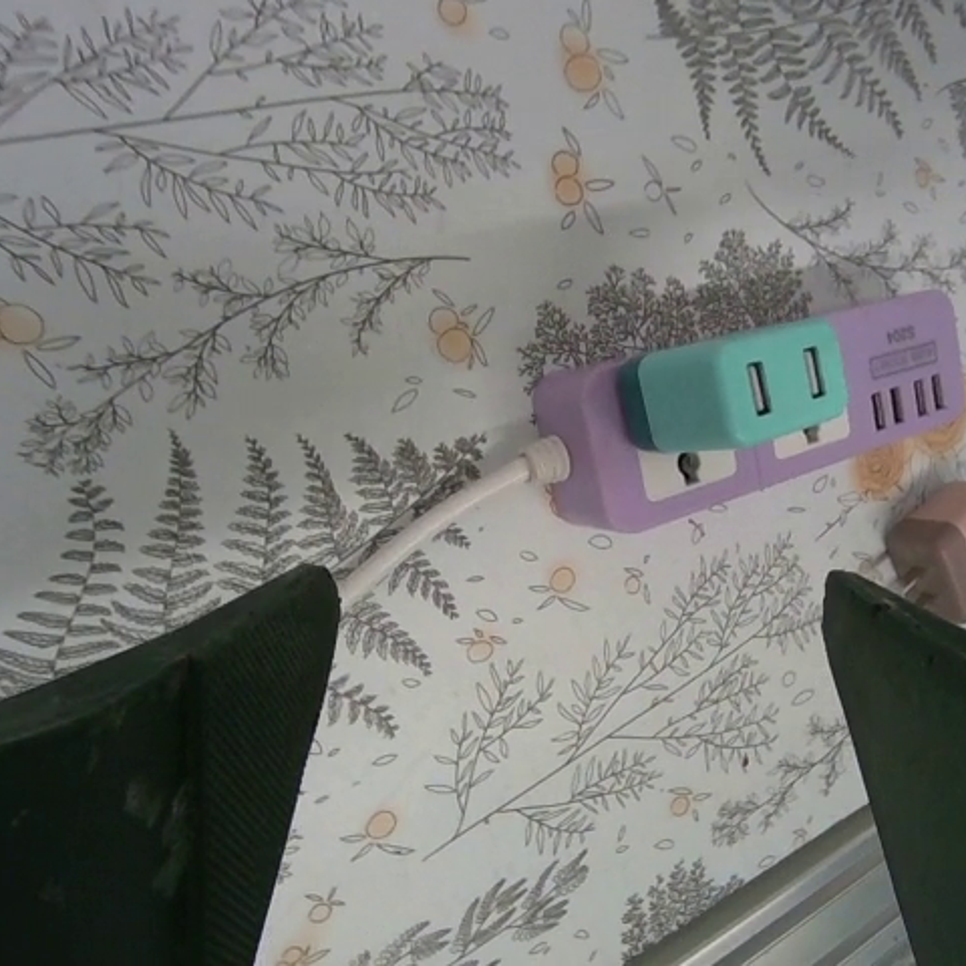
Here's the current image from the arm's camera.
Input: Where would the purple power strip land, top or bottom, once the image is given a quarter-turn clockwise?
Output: Bottom.
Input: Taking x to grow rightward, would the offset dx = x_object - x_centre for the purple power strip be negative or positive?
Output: Positive.
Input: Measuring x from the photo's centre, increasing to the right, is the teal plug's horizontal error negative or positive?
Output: Positive.
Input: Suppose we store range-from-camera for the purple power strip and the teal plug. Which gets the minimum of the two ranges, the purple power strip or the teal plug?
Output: The teal plug.
